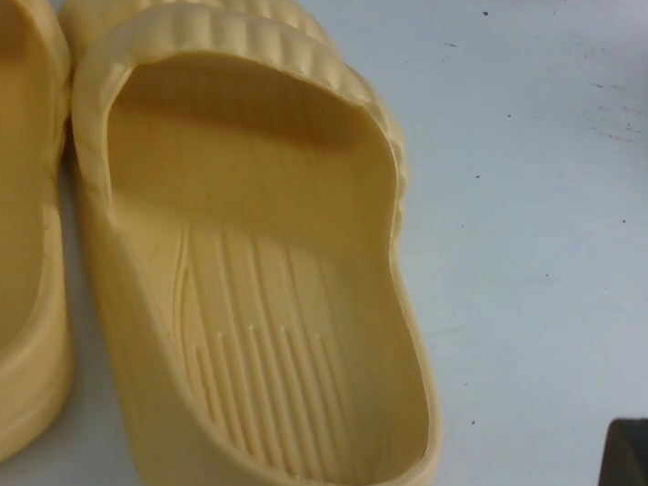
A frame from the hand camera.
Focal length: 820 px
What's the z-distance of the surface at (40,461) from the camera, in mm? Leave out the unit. 202
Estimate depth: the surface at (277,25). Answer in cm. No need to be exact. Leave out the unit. 25
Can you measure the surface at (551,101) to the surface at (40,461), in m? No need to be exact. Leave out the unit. 0.29
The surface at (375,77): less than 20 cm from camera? No
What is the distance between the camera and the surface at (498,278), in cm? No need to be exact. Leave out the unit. 30
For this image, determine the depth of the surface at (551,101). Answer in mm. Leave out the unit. 401
